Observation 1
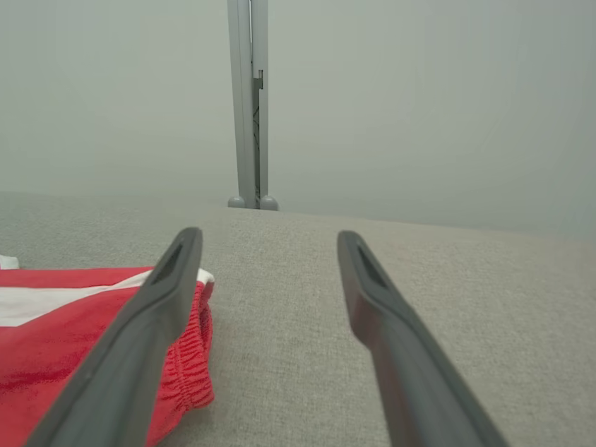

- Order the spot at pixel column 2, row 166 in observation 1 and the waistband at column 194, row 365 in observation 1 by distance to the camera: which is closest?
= waistband at column 194, row 365 in observation 1
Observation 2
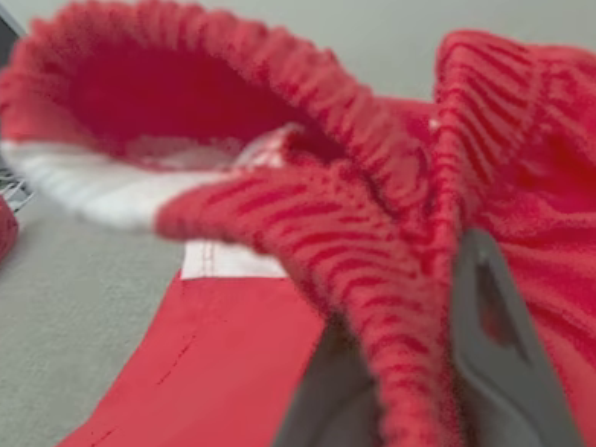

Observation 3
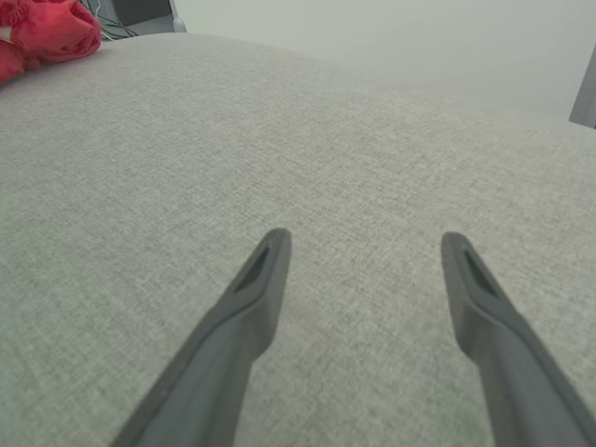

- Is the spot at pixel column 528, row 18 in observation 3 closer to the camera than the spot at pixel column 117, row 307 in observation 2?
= nope
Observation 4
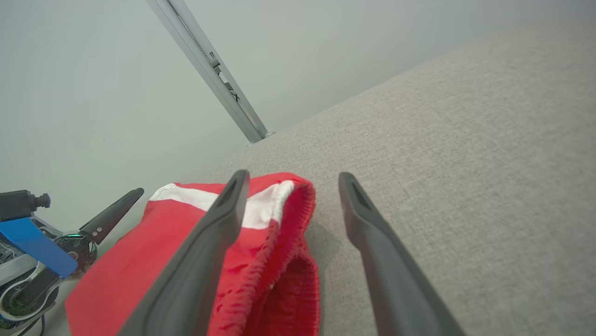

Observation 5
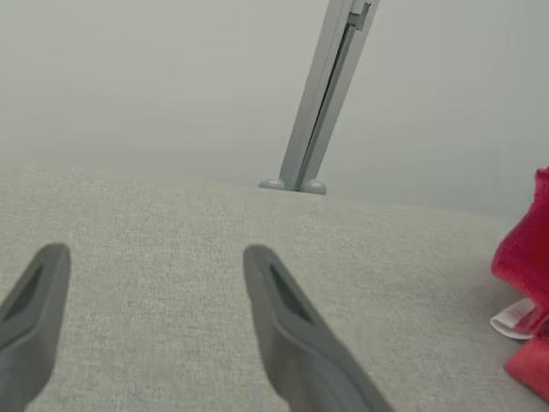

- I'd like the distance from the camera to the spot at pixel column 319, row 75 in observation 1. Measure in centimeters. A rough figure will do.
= 63
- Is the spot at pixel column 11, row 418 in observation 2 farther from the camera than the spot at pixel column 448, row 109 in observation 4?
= yep
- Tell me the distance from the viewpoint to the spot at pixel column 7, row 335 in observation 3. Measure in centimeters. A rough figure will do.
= 14
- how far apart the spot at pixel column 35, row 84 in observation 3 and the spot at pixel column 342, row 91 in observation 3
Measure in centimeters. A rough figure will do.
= 24
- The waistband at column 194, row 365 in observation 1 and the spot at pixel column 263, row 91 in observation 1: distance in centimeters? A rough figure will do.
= 58
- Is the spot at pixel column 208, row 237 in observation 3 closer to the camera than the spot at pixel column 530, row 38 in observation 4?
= yep
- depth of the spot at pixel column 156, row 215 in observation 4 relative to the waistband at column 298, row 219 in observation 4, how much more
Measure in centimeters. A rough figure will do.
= 14
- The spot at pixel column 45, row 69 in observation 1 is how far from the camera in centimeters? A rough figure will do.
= 67
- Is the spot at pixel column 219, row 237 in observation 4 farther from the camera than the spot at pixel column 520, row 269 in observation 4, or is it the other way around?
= spot at pixel column 520, row 269 in observation 4
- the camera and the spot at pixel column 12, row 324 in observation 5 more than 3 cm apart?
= yep
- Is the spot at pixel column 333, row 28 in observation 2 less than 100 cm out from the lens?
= yep
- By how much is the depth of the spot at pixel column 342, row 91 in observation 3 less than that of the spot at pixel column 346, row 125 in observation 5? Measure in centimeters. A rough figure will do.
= 46
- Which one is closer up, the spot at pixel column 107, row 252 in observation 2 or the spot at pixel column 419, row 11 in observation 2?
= spot at pixel column 107, row 252 in observation 2
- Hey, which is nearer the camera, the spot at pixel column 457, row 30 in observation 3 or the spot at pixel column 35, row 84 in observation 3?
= spot at pixel column 35, row 84 in observation 3
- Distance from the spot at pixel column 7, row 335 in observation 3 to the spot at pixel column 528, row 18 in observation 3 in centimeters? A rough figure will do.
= 58
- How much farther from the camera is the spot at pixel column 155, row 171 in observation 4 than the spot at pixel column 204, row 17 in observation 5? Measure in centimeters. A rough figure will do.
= 14
